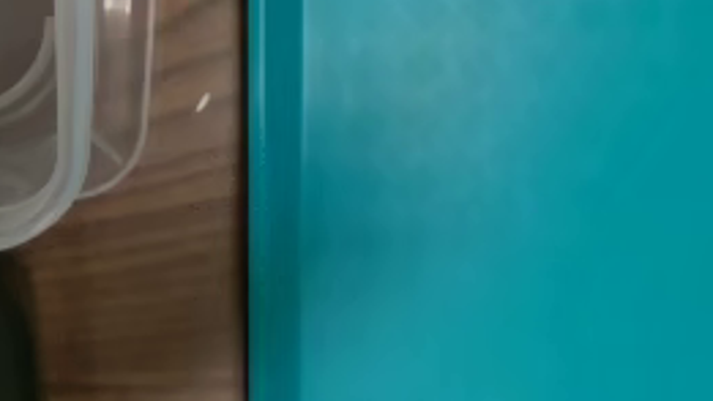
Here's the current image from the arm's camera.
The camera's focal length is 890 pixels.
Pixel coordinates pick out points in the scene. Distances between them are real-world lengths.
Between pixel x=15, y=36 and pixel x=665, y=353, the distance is 23.2 centimeters.
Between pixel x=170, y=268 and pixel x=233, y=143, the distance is 4.4 centimeters.
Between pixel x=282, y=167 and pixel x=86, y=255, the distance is 6.6 centimeters.
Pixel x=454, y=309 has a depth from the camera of 29.1 centimeters.
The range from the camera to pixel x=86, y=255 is 27.4 centimeters.
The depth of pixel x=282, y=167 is 27.4 centimeters.
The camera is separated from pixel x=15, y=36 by 25.4 centimeters.
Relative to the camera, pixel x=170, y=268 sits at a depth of 27.8 centimeters.
